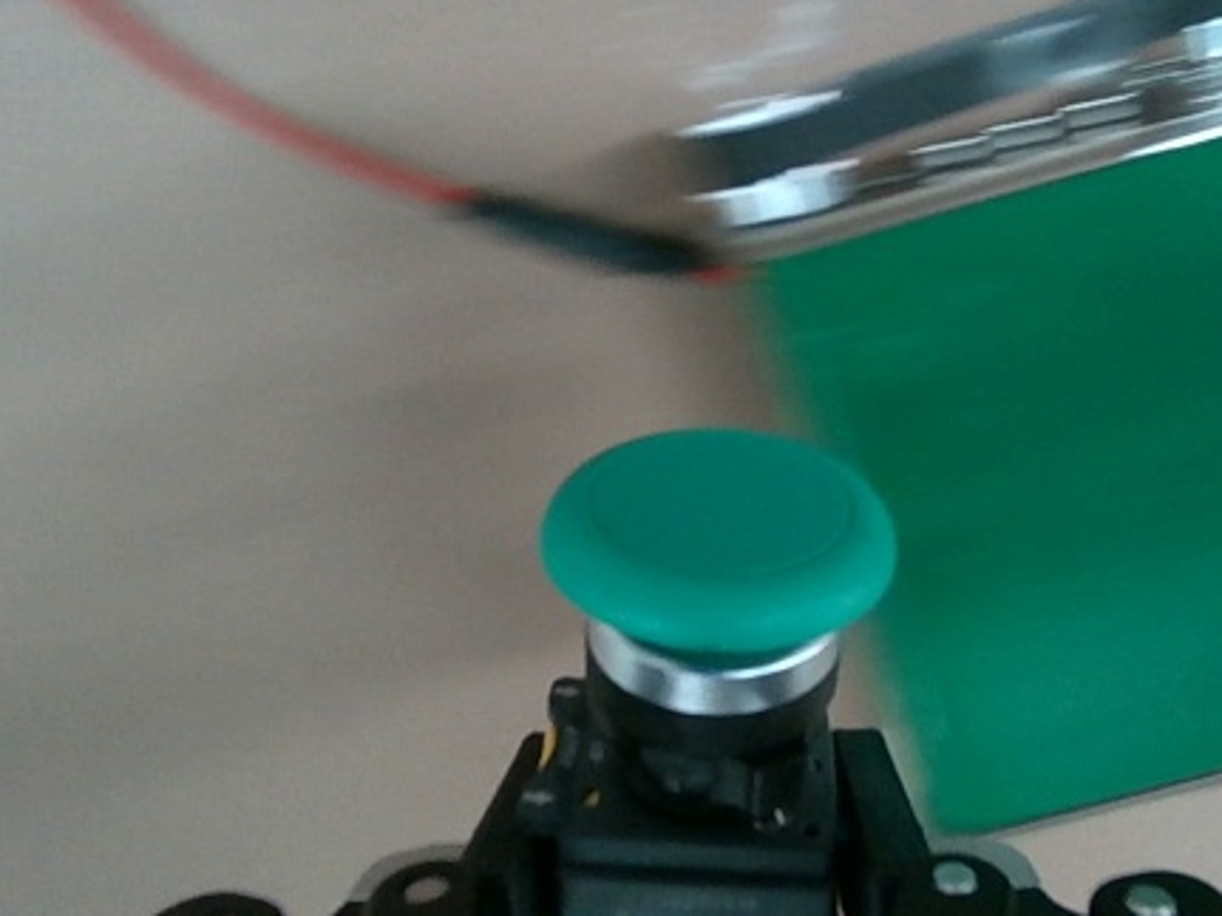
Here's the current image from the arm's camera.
the green-capped button distance from lens - 11.9 cm
required jaw opening for the green-capped button - 3.9 cm
